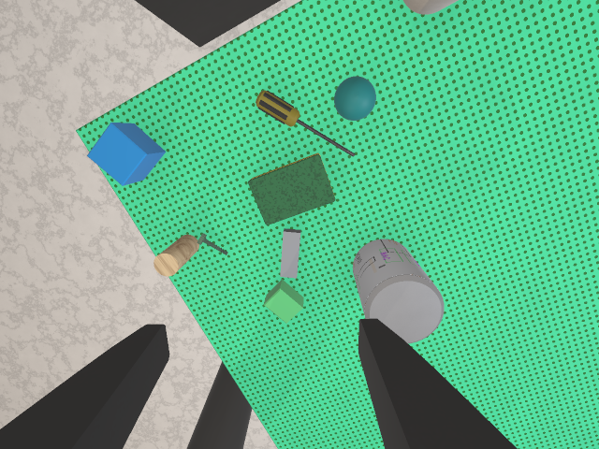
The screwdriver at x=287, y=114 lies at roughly 13.4 in from the camera.
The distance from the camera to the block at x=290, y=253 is 15.4 in.
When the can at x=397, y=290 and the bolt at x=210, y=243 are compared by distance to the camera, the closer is the can.
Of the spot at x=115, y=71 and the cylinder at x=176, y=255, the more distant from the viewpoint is the spot at x=115, y=71.
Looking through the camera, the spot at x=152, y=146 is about 14.0 in away.
